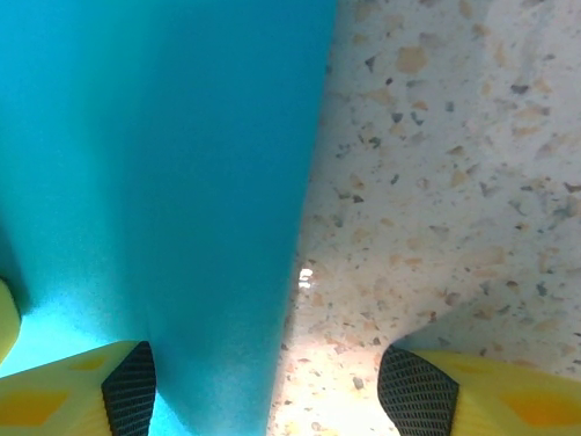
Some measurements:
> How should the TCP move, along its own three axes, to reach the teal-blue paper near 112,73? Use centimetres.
Move the gripper 3 centimetres left, 6 centimetres up and 1 centimetre forward.
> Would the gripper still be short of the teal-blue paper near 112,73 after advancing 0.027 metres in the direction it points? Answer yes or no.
no
